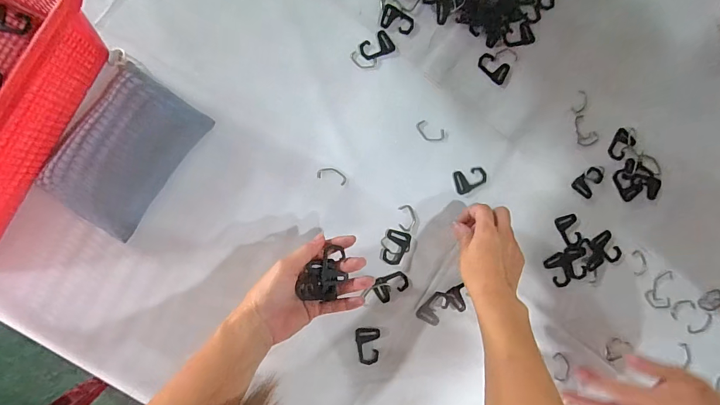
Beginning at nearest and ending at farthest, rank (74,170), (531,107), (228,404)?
1. (228,404)
2. (74,170)
3. (531,107)

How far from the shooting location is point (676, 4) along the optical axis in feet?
1.672

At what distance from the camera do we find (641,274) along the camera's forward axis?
490mm

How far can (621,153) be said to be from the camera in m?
0.496

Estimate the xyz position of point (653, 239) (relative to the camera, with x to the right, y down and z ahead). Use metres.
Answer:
(0.397, 0.050, 0.492)

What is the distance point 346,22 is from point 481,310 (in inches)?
14.70

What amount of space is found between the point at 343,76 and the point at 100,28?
11.03 inches

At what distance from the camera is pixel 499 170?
1.555ft

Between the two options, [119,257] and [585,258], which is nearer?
[119,257]

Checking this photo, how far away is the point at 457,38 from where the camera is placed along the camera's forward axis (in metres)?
0.474

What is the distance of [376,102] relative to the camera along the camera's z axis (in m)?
0.458

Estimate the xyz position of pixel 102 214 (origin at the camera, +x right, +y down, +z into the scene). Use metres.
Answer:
(-0.275, 0.013, 0.389)

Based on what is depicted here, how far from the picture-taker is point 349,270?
1.305 feet

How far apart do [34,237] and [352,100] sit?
386 mm

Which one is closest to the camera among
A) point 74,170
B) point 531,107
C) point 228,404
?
point 228,404

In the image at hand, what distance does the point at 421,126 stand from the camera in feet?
1.518

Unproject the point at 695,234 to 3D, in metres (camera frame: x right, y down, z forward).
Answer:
(0.460, 0.045, 0.499)

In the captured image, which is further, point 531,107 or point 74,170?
point 531,107

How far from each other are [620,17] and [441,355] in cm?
51.0

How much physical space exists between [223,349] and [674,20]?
706mm

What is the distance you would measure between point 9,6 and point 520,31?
0.610 metres

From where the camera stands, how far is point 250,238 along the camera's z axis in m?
0.434

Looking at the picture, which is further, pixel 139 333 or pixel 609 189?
pixel 609 189
